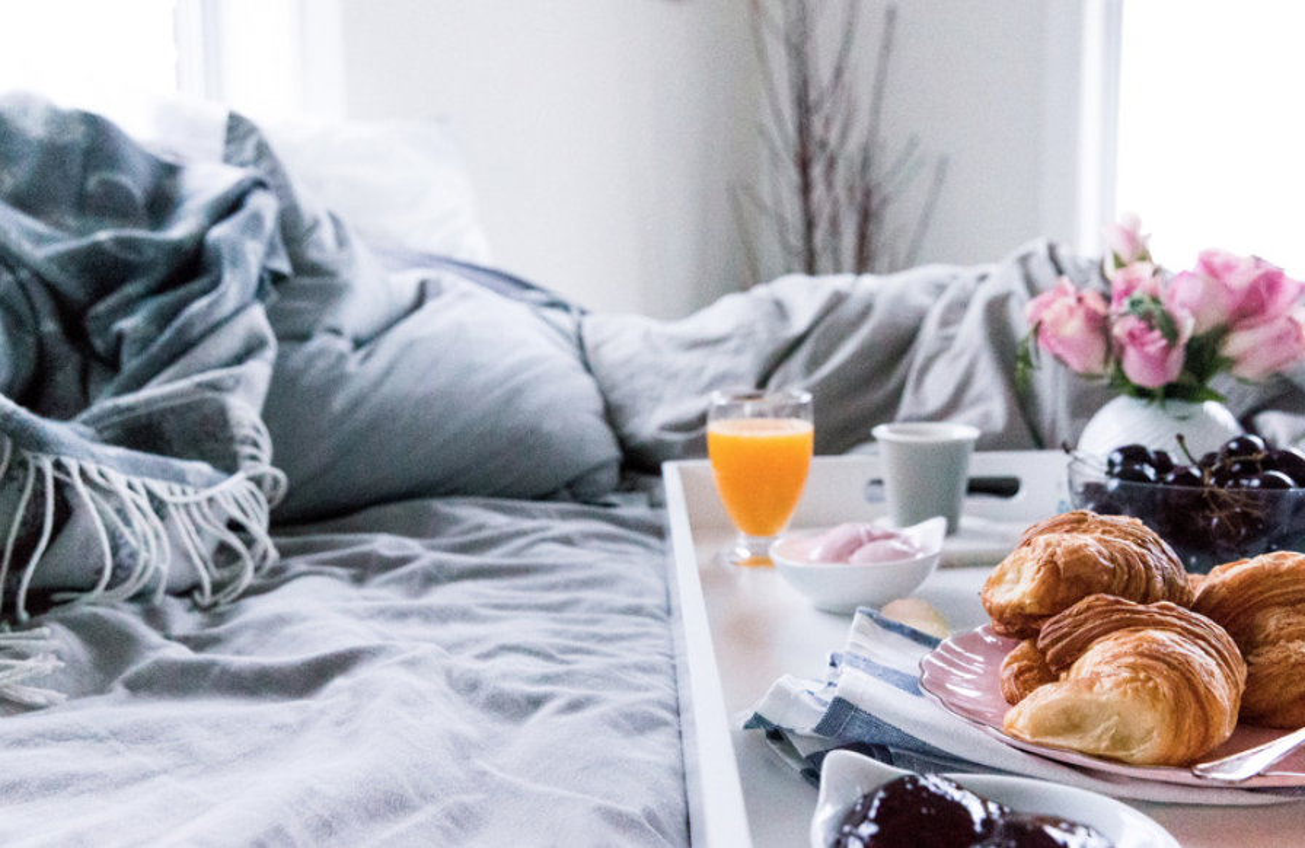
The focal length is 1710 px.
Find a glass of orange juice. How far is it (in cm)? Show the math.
Position in the image: (759, 464)
Opposite edges: (753, 564), (763, 392)
Size in the image = √((763 - 753)² + (564 - 392)²) = 172 px
Actual size ≈ 13.6 cm
Depth = focal length × actual size / size in the image = 1710 × 13.6 / 172 = 135.2 cm
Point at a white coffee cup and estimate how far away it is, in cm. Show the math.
Position in the image: (925, 469)
Opposite edges: (924, 421), (925, 517)
Size in the image = √((925 - 924)² + (517 - 421)²) = 96 px
Actual size ≈ 7.6 cm
Depth = focal length × actual size / size in the image = 1710 × 7.6 / 96 = 135.4 cm
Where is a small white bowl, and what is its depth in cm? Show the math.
Position in the image: (860, 574)
Opposite edges: (785, 579), (937, 561)
Size in the image = √((937 - 785)² + (579 - 561)²) = 153 px
Actual size ≈ 10.3 cm
Depth = focal length × actual size / size in the image = 1710 × 10.3 / 153 = 115.1 cm
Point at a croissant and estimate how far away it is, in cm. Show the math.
Position in the image: (1132, 682)
Opposite edges: (1007, 711), (1246, 676)
Size in the image = √((1246 - 1007)² + (711 - 676)²) = 242 px
Actual size ≈ 12.5 cm
Depth = focal length × actual size / size in the image = 1710 × 12.5 / 242 = 88.3 cm
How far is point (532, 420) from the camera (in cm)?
161.3
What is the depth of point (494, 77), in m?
2.629
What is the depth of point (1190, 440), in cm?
130.2
